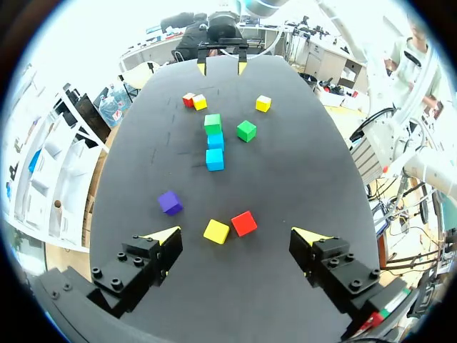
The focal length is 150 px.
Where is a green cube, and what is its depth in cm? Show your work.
Pixel: (246, 130)
Edge pixels: (239, 137), (253, 124)
Span in pixels = √((253 − 239)² + (137 − 124)²) = 19 px
Real span ≈ 4.0 cm
Distance from the camera = focal length × real span / span in pixels = 150 × 4.0 / 19 = 31.6 cm
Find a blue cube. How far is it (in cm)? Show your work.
Pixel: (215, 155)
Edge pixels: (213, 149), (215, 170)
Span in pixels = √((215 − 213)² + (170 − 149)²) = 21 px
Real span ≈ 3.9 cm
Distance from the camera = focal length × real span / span in pixels = 150 × 3.9 / 21 = 27.9 cm
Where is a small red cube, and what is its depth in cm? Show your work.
Pixel: (245, 224)
Edge pixels: (239, 214), (248, 232)
Span in pixels = √((248 − 239)² + (232 − 214)²) = 20 px
Real span ≈ 3.1 cm
Distance from the camera = focal length × real span / span in pixels = 150 × 3.1 / 20 = 23.2 cm
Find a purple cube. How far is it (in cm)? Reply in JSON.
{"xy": [168, 200], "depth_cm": 23.6}
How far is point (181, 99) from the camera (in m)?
0.413
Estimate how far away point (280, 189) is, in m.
0.272
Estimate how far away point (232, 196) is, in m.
0.269
